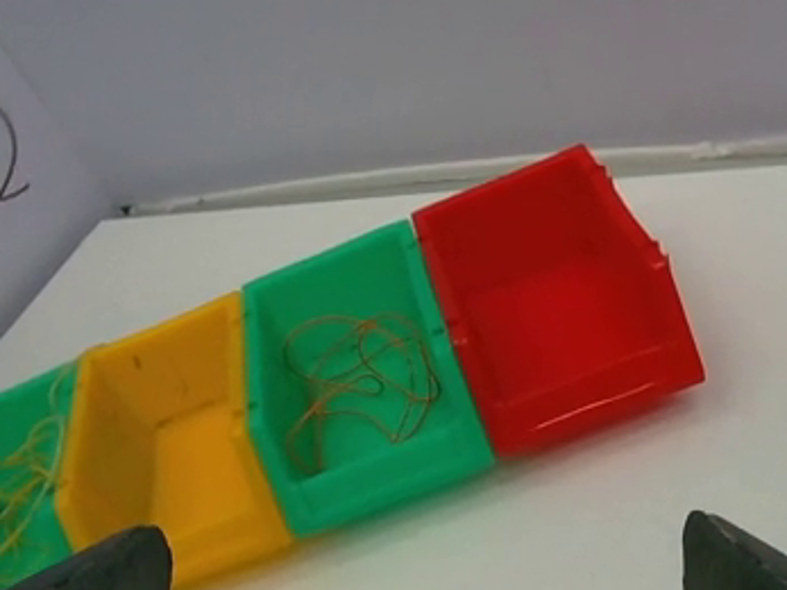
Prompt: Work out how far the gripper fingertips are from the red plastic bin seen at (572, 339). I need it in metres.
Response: 0.421

